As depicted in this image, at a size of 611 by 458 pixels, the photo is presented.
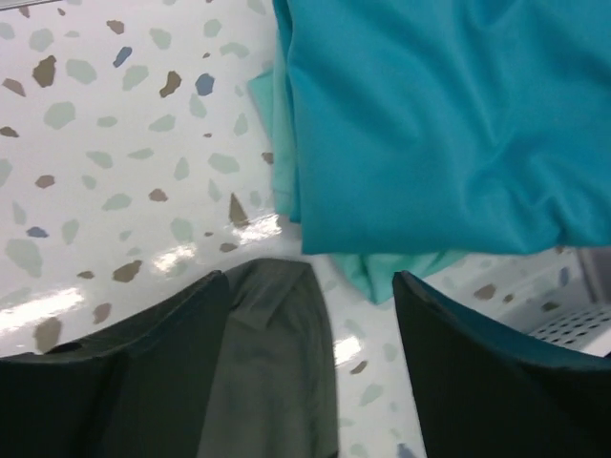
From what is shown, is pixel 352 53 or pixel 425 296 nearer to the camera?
pixel 425 296

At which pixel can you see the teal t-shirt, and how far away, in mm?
(439, 124), 212 mm

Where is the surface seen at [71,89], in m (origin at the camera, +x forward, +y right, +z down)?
(0.234, -0.153, -0.092)

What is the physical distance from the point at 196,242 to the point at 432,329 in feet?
0.603

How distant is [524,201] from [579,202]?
0.032 metres

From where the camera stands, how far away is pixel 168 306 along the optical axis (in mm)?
104

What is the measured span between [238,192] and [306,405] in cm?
15.5

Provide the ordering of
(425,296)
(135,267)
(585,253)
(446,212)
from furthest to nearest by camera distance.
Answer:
(585,253), (135,267), (446,212), (425,296)

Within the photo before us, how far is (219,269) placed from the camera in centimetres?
25.1

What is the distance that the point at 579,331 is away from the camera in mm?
245

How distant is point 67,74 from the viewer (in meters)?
0.234

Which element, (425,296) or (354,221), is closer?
(425,296)

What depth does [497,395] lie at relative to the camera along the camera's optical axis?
0.067 metres

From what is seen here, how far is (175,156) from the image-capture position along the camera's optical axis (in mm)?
248

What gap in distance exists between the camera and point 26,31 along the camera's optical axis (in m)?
0.229

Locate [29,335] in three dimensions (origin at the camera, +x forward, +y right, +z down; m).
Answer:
(0.223, -0.171, 0.060)

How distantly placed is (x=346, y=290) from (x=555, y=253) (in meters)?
0.191

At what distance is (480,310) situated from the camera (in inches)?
11.77
